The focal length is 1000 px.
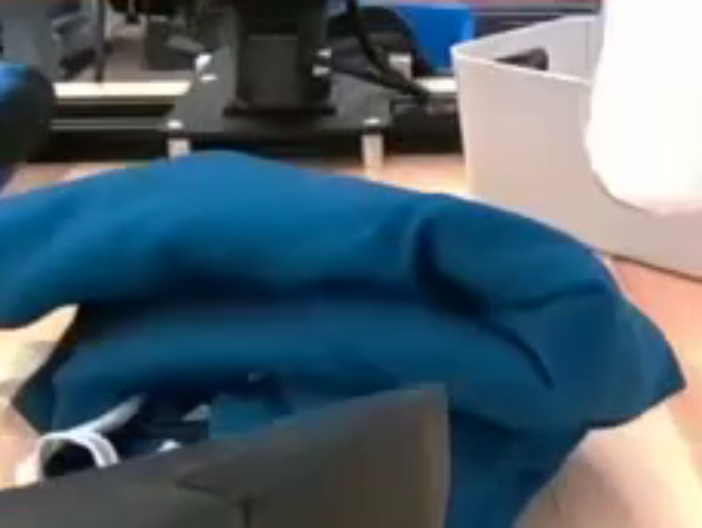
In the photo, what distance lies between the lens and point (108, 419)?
0.903 ft

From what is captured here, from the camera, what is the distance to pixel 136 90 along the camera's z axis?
0.68 metres

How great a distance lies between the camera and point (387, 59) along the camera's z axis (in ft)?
2.27

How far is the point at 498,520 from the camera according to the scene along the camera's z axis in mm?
258

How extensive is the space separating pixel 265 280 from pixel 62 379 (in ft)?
0.23

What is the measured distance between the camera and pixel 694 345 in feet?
1.20

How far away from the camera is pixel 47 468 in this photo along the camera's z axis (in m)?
0.26

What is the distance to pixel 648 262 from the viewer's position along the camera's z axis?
43.0 centimetres

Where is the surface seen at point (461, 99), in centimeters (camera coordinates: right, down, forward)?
(5.4, -7.8, 47.5)

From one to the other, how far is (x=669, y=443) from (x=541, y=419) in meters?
0.10

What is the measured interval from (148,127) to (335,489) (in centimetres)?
54.3

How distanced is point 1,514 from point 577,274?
0.560ft

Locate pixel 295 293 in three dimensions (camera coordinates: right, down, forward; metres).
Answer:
(-0.012, 0.007, 0.251)

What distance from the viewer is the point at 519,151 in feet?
1.51

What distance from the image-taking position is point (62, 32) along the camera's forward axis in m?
2.22

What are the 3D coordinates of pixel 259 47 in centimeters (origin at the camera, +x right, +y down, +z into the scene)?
(-4.8, -12.2, 58.6)
